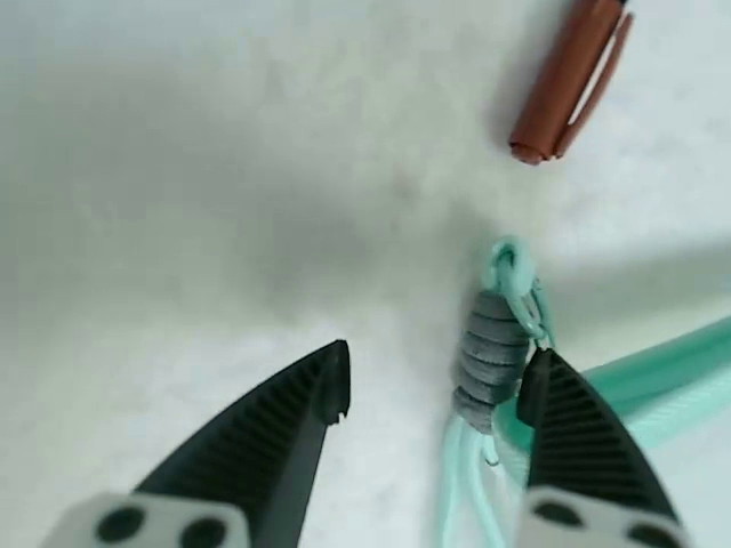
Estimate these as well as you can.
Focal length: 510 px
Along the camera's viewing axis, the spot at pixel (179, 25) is 5.0 inches out.
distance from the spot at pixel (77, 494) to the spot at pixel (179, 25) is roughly 5.2 inches
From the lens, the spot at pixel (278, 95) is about 5.3 inches away.
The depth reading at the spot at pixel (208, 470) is 3.4 inches.
